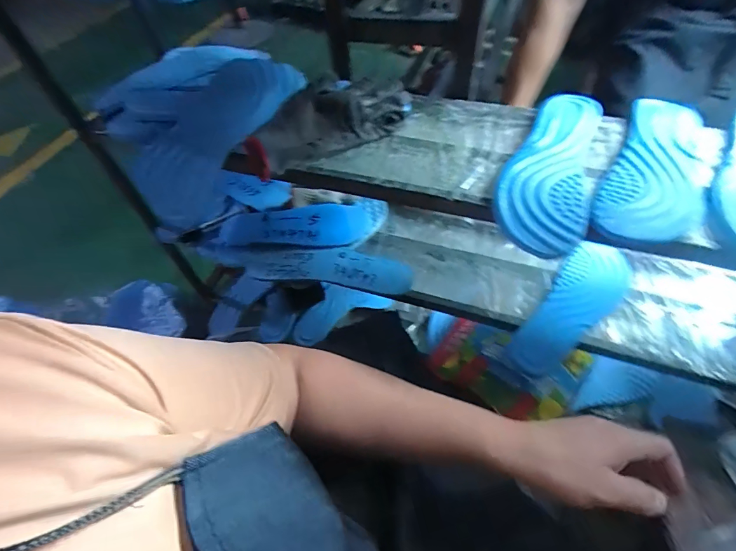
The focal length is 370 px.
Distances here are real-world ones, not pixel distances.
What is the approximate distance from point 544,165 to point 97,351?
41.4 cm

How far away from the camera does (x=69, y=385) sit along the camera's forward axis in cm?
17.5

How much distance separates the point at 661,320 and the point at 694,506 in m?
0.226

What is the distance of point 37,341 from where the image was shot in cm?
18.1

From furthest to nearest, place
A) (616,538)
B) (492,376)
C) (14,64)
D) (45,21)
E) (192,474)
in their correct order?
(14,64) > (492,376) > (616,538) > (45,21) > (192,474)

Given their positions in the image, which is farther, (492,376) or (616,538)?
(492,376)

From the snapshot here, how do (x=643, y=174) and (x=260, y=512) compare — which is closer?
(x=260, y=512)

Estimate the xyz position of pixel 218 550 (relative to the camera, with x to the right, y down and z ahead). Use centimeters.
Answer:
(-7.5, 13.8, 18.4)

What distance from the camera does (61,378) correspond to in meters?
0.175

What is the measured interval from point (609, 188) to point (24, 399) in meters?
0.456

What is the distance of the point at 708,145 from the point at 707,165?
0.087 ft

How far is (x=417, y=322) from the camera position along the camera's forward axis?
0.744 m

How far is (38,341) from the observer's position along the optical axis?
0.181 metres

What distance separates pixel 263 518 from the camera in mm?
207

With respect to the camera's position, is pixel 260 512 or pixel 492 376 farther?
pixel 492 376

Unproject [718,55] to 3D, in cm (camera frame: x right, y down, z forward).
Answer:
(60.0, -37.7, 63.1)

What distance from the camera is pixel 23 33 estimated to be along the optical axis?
1.308ft

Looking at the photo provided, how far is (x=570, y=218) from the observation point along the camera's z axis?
13.28 inches

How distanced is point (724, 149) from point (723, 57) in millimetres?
420

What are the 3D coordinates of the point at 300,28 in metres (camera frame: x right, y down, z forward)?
(-0.092, -0.337, 0.501)

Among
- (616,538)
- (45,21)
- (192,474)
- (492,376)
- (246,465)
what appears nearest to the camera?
(192,474)

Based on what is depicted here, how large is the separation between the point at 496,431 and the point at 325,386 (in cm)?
15.4

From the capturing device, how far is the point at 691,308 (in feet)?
1.625
